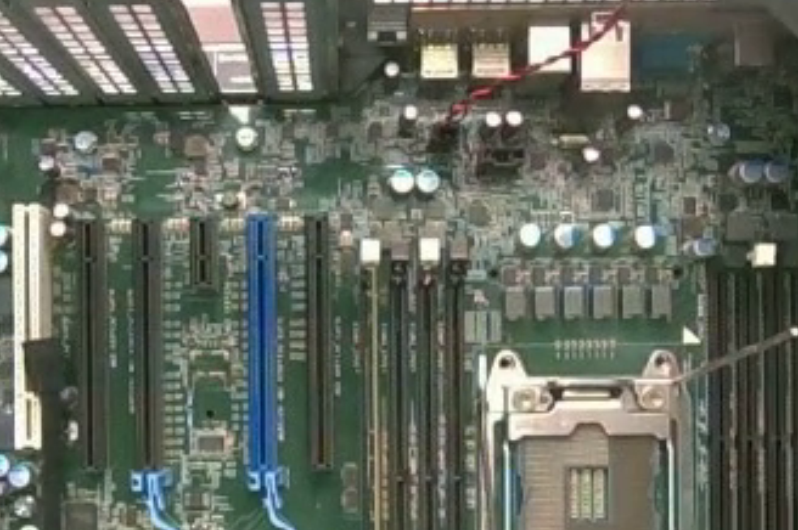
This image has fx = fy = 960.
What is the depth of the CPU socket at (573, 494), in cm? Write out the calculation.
Real span: about 7.6 cm
Edges: (482, 494), (692, 494)
Span in the image = 692 - 482 = 210 px
Distance = focal length * real span / span in the image = 960 * 7.6 / 210 = 34.7 cm
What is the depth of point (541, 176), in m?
0.347
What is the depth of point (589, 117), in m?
0.346
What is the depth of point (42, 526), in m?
0.338
